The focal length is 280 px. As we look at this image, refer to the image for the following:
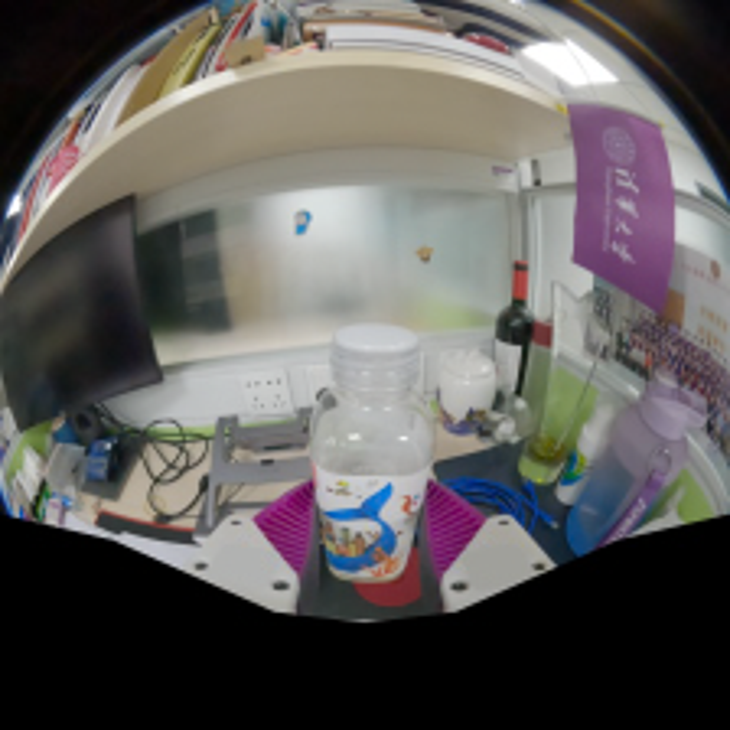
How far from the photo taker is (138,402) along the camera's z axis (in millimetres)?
434

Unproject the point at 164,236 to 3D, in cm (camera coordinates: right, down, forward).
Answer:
(-34.4, -21.6, 35.3)

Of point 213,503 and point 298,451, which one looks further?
point 298,451

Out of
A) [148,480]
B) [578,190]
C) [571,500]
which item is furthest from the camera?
[148,480]

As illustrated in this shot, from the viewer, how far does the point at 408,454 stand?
98 millimetres

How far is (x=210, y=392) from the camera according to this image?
1.476ft

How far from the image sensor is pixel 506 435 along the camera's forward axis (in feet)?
1.20

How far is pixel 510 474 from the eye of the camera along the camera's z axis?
36.6 cm

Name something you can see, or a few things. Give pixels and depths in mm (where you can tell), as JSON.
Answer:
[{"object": "power strip", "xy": [268, 392], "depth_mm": 456}, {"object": "black monitor", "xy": [73, 311]}, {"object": "dark wine bottle", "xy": [513, 337], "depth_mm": 423}, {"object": "purple cup", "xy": [650, 457]}, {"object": "clear plastic bottle", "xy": [369, 464]}, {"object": "green glass", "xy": [562, 415]}]

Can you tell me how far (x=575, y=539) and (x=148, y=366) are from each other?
65.5 centimetres

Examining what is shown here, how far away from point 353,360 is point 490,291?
1.579ft

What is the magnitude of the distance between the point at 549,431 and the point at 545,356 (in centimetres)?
11.1

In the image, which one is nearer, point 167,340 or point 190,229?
point 190,229

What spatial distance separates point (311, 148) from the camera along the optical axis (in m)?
0.32

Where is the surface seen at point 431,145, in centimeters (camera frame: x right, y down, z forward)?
(9.9, -33.3, 32.8)

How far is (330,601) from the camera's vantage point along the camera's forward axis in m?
0.22

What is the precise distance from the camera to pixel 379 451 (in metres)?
0.10

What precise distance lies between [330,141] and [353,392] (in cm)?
38.2
